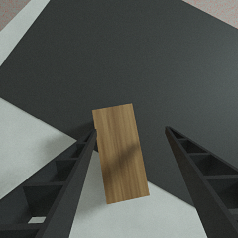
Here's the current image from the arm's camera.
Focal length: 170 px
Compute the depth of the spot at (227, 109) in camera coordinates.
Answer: 22.7 cm
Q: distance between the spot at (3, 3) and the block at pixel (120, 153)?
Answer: 120.8 cm
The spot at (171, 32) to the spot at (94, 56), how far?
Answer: 11.6 cm
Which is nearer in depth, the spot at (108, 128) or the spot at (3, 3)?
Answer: the spot at (108, 128)
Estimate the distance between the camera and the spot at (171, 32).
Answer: 24.8 cm
